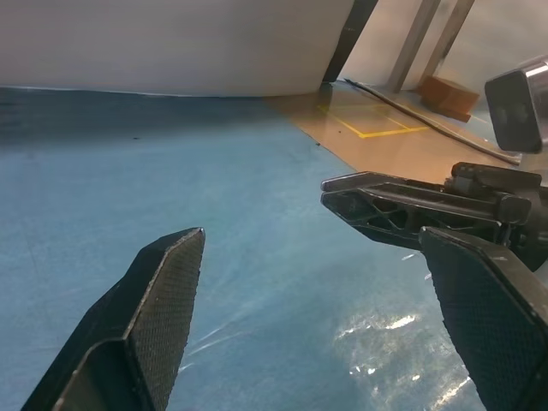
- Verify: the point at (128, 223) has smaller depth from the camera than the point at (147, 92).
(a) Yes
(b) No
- (a)
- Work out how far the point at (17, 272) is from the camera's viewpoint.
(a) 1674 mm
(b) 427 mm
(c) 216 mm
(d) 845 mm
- (c)
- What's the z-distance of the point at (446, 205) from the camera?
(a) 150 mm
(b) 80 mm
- (a)
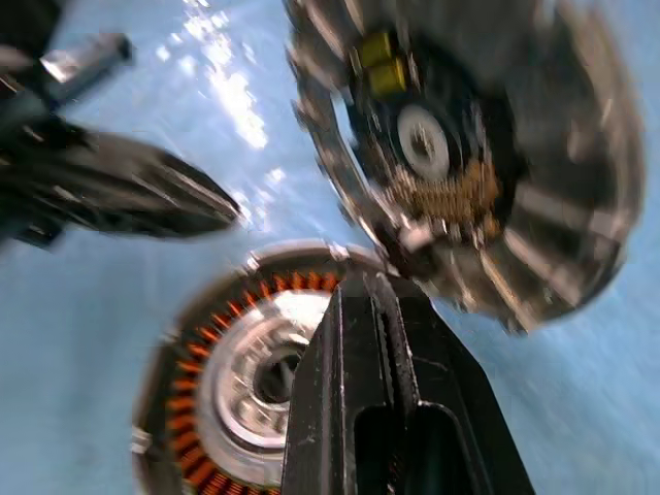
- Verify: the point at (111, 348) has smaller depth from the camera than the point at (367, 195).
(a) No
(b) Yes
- (a)
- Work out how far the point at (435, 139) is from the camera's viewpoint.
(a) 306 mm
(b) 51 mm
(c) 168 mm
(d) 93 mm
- (d)
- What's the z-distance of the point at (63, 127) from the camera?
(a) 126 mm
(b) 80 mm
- (a)
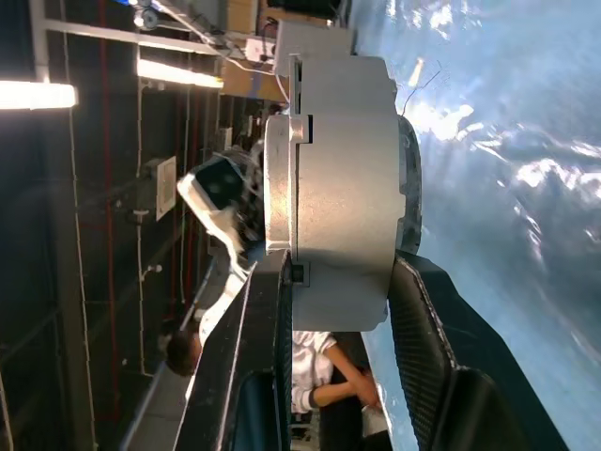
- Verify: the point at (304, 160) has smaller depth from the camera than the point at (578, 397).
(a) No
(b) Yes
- (b)
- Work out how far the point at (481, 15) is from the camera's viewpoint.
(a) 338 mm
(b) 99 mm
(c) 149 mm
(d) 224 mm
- (d)
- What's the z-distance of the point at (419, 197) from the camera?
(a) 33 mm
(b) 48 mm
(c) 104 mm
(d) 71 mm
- (c)
